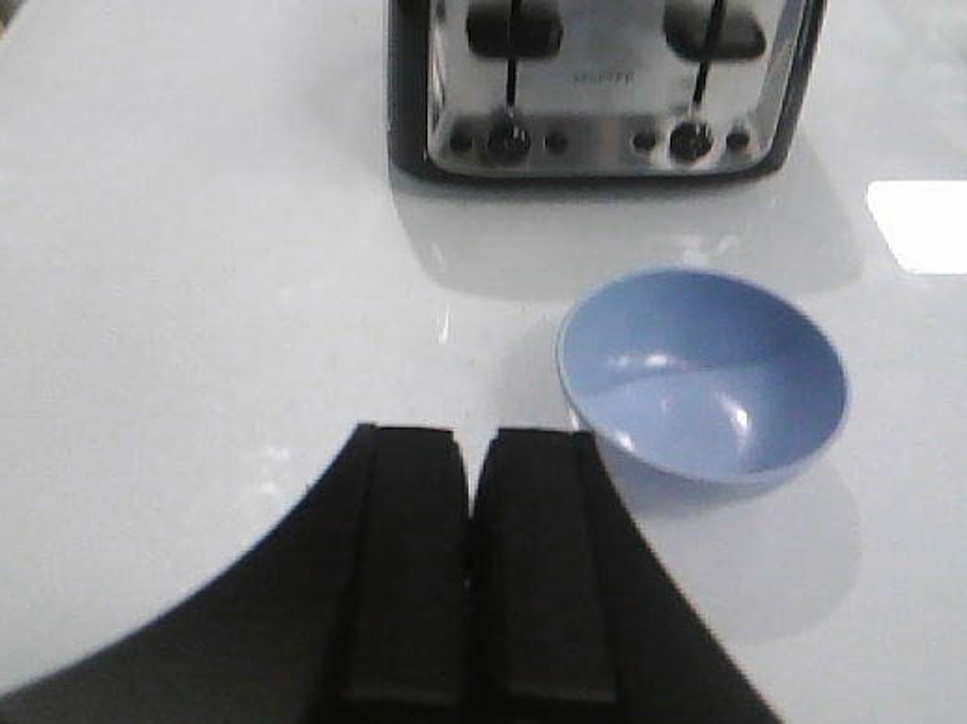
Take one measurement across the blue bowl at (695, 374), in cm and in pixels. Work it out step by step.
Real size ≈ 13.2 cm
Edges: (559, 343), (844, 408)
Apparent size = √((844 − 559)² + (408 − 343)²) = 292 px
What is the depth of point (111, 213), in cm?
58.4
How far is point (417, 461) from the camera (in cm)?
10.6
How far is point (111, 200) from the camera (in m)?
0.59
